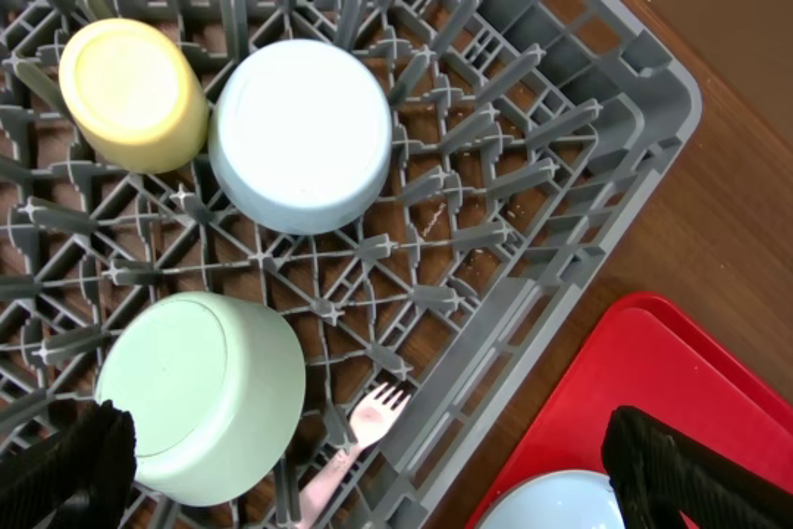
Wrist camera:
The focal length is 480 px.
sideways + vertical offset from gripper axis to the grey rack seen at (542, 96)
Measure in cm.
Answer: 14.1 centimetres right, 2.6 centimetres up.
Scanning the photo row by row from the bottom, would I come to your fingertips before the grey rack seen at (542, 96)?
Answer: Yes.
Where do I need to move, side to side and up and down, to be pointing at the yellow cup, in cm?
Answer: 11.0 centimetres left, 4.8 centimetres up.
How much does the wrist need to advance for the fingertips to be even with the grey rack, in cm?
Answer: Roughly 33.6 centimetres.
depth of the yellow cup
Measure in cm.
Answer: Roughly 22.0 centimetres.
